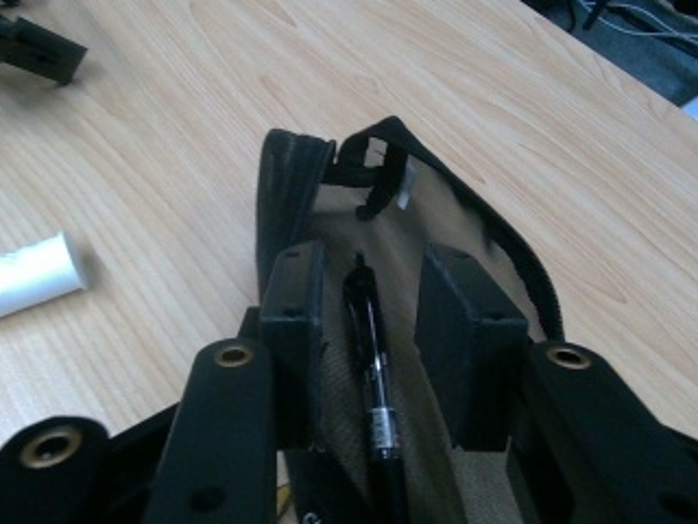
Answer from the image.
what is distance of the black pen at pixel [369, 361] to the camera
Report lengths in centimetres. About 20 cm.
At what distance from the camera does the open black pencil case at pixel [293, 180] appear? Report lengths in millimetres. The camera is 167 mm from the open black pencil case at pixel [293, 180].
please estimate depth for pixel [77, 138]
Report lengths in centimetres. 25 cm or so.
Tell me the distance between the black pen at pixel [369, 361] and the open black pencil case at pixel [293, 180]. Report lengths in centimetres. Around 8 cm, point to point.
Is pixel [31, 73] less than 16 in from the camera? yes
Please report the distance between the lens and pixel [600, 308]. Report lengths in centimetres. 25 cm or so.
